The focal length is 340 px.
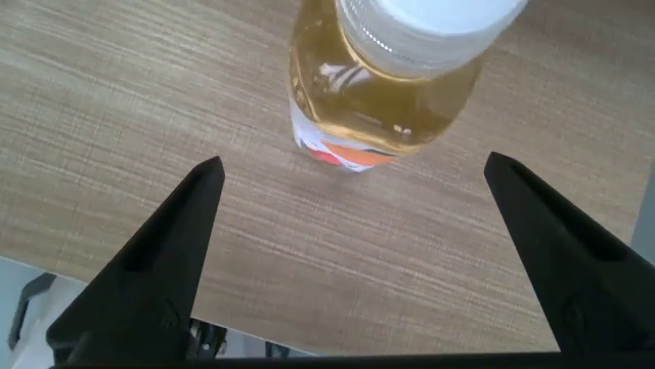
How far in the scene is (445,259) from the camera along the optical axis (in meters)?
0.241

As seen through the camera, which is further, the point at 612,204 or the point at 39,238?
the point at 612,204

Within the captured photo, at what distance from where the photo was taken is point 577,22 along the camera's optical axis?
0.257 meters

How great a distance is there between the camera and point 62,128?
0.708 feet

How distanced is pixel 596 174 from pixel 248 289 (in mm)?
276

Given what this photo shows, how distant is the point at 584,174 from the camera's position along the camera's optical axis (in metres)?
0.258

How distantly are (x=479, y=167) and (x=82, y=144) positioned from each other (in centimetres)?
27.3

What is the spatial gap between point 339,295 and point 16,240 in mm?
210

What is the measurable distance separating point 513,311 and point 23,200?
1.129ft

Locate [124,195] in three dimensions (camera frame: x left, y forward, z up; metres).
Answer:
(0.133, 0.218, -0.009)

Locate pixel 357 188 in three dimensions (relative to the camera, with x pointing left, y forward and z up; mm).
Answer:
(-21, 235, -4)

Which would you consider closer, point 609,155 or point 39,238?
point 39,238

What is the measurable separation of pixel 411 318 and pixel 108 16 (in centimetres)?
29.2

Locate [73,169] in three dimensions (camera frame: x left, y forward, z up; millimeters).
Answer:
(165, 215, 8)

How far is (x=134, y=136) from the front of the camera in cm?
22.0

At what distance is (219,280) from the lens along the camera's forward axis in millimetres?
223

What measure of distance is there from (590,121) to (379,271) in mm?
202

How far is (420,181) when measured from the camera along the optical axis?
0.789 feet

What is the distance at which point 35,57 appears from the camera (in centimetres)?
21.6

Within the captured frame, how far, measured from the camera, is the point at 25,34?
0.710ft
